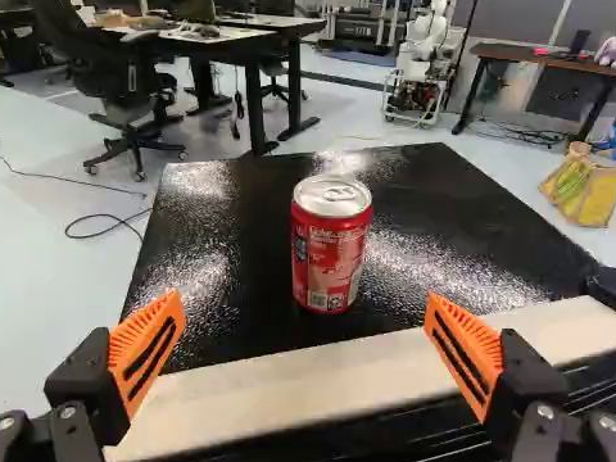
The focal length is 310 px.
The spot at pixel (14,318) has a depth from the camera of 112 cm.
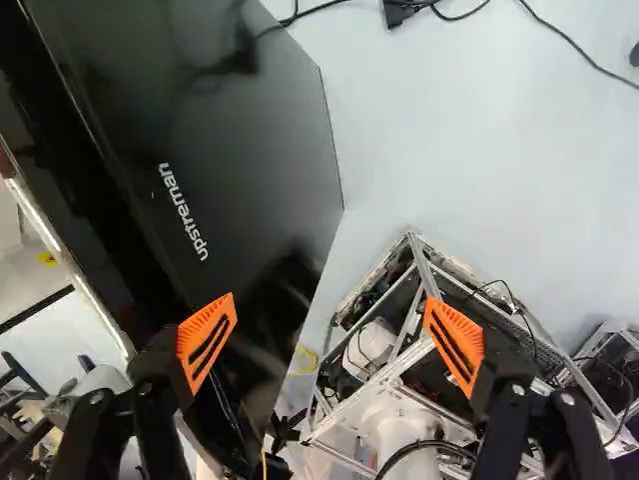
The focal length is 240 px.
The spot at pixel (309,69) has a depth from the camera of 62 cm.
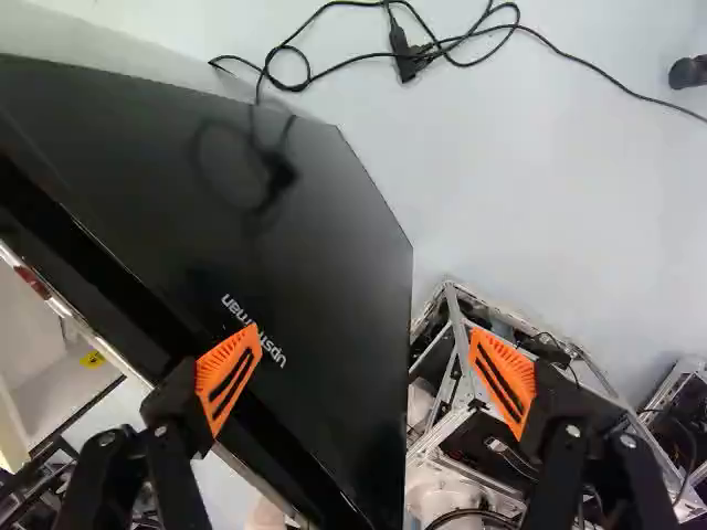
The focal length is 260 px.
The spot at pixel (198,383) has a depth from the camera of 12 cm.
